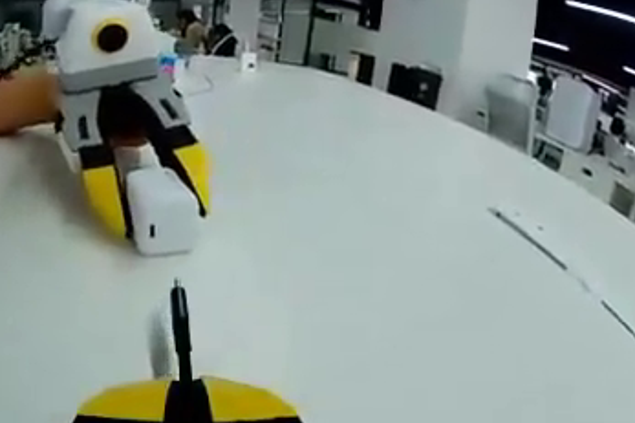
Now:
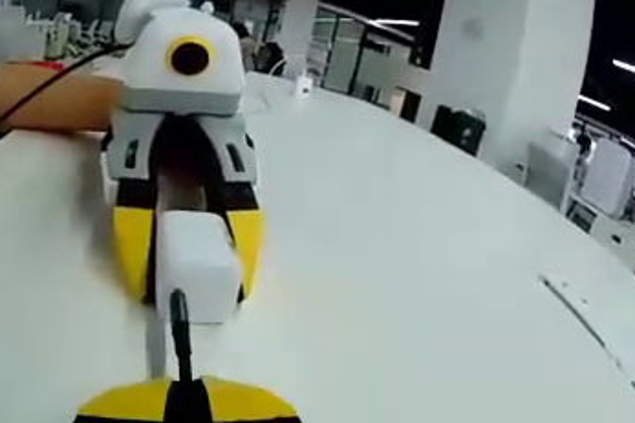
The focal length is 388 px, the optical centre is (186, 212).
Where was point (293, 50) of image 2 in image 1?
[243, 28]
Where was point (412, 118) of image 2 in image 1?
[368, 79]
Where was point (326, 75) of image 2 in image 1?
[280, 49]
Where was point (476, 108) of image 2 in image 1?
[431, 63]
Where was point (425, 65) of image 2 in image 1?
[375, 26]
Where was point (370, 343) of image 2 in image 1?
[294, 281]
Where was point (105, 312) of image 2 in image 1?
[46, 279]
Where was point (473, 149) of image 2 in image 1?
[430, 102]
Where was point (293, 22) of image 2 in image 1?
[240, 1]
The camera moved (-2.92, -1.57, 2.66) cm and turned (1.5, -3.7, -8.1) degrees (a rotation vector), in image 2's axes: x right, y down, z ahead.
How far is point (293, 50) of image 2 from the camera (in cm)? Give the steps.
In image 1: (243, 28)
Lens distortion: too large to triangulate
Depth by eye: about 571.9 cm
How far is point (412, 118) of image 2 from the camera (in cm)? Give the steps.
In image 1: (368, 79)
Lens distortion: too large to triangulate
Depth by eye: about 317.4 cm
